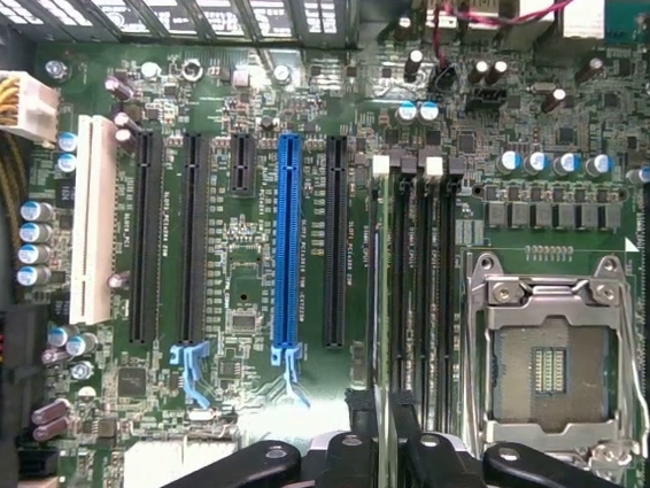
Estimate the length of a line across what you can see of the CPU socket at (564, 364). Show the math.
Real size ≈ 7.7 cm
Edges: (466, 362), (638, 366)
Apparent size = √((638 − 466)² + (366 − 362)²) = 172 px
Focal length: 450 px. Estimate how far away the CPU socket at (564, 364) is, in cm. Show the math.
Depth = focal length × real size / apparent size = 450 × 7.7 / 172 = 20.1 cm
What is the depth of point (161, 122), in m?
0.201
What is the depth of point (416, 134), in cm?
20.4
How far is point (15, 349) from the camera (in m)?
0.176
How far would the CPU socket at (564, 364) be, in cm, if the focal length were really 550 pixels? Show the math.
Depth = focal length × real size / apparent size = 550 × 7.7 / 172 = 24.6 cm
